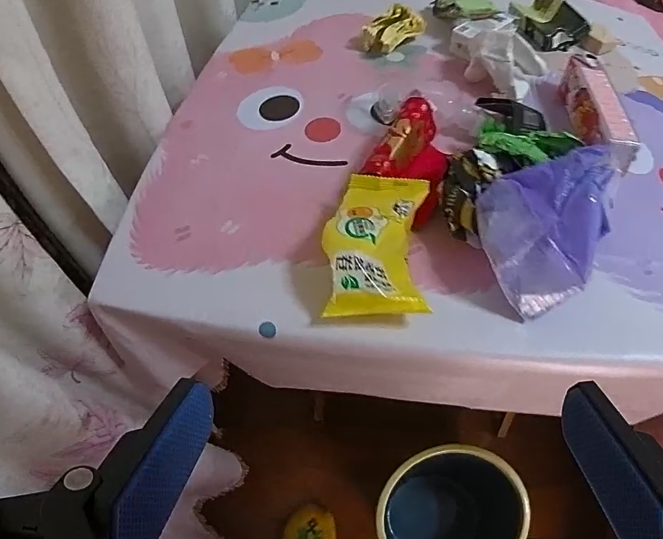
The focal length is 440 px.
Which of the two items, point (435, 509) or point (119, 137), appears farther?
point (435, 509)

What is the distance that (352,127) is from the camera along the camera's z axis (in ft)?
1.360

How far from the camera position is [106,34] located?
353 mm

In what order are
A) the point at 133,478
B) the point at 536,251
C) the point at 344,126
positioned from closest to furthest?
1. the point at 133,478
2. the point at 536,251
3. the point at 344,126

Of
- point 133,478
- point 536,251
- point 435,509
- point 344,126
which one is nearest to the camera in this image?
point 133,478

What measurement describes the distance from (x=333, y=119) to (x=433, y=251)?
17.5cm

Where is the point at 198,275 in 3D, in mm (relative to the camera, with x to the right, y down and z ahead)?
(-107, 5, 346)

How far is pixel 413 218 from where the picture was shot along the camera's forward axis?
0.355 meters

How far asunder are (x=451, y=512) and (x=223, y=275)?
60.7 centimetres

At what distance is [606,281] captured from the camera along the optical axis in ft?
1.054

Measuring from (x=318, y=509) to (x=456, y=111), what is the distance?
2.287 ft

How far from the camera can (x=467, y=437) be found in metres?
0.799

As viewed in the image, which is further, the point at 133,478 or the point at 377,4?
the point at 377,4

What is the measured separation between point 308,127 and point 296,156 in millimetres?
40

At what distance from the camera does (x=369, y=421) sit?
0.824m

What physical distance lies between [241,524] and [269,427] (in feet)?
0.678

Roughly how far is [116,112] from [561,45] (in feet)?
1.896

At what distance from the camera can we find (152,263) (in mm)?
355

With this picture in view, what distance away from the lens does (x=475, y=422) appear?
81.0 cm

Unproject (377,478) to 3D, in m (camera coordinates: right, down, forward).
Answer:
(0.080, 0.397, 0.774)

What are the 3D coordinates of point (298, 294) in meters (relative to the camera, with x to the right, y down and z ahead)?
(-0.025, 0.019, 0.332)

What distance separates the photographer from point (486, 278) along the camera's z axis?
0.331 m

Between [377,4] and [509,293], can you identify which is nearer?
[509,293]
